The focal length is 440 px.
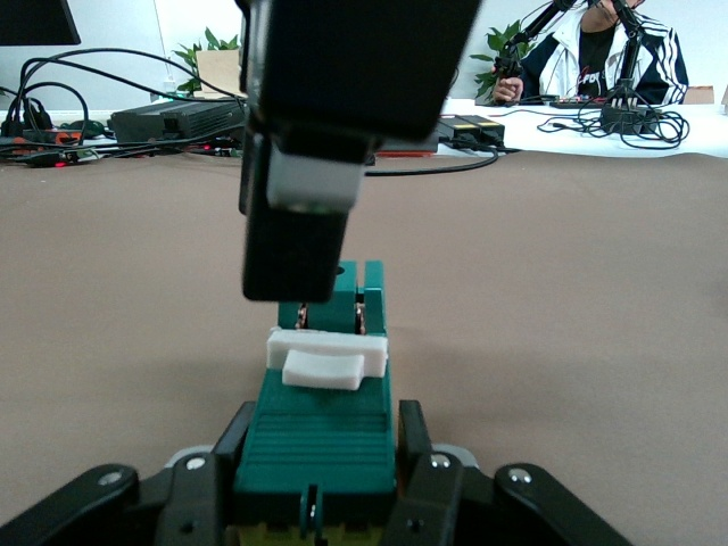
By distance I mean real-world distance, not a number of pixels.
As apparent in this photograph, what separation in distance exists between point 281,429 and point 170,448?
0.062m

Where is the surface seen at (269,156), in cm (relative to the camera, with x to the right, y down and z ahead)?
(-2.3, -2.8, 10.1)

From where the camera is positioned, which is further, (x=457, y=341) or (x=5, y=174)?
(x=5, y=174)

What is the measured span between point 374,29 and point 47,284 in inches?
11.66

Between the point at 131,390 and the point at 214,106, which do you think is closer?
the point at 131,390

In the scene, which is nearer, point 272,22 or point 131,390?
point 272,22

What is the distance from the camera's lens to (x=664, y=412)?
0.574ft

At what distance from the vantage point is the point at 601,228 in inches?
13.84

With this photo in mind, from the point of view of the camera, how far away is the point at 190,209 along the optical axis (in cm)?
41.0

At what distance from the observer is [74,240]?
1.143ft

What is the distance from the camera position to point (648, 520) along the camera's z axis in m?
0.135

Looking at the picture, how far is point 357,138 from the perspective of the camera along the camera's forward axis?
89mm

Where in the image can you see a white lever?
[328, 362]

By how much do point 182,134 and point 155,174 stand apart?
0.149m

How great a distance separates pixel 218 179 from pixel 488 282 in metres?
0.354

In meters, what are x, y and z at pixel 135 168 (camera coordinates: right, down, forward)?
(-0.295, -0.139, 0.558)

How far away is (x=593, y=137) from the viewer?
2.469 ft

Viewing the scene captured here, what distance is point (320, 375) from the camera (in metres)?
0.132
